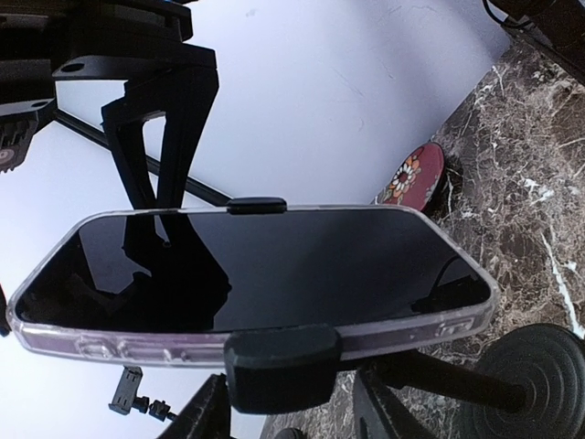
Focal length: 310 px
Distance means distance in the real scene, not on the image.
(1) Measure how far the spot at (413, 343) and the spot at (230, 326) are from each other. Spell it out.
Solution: five centimetres
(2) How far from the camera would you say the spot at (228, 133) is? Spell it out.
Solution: seventy-one centimetres
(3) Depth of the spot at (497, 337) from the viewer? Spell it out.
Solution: twenty centimetres
